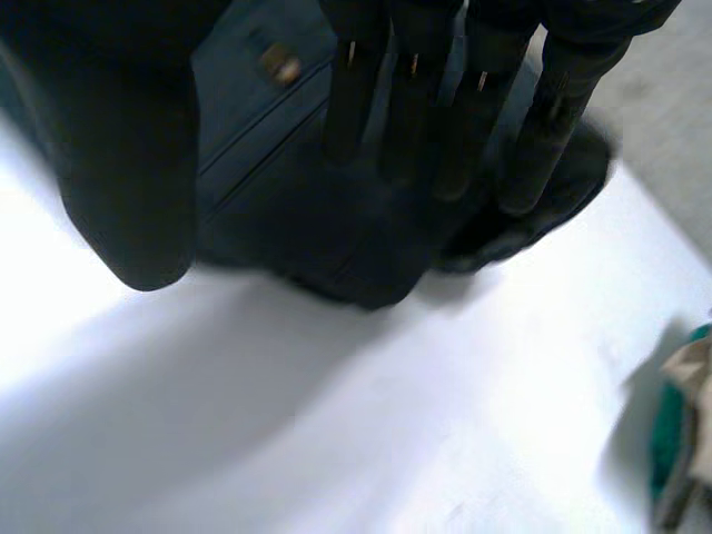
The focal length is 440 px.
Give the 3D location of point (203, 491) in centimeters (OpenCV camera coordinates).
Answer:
(-5.8, 8.8, 16.8)

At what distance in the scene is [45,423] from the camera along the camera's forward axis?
15.4 centimetres

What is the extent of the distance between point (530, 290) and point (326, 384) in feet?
0.66

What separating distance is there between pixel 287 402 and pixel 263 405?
0.01 metres

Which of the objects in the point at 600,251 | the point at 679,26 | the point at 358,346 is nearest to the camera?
the point at 358,346

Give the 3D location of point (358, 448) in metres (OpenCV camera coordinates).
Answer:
(0.003, 0.088, 0.207)

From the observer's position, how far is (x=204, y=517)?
16.5 cm

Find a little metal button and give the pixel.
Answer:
[278,63]

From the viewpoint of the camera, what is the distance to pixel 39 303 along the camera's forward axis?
0.565 feet

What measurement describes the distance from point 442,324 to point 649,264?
35.8 cm

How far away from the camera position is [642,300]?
1.419ft

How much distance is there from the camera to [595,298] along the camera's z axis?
1.265ft

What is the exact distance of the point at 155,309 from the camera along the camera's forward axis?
0.632 feet

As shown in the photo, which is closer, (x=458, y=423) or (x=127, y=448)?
(x=127, y=448)

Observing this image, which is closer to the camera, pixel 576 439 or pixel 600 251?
pixel 576 439

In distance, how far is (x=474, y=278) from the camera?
0.31 m

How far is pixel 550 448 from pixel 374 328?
0.442ft

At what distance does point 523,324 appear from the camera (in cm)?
31.5
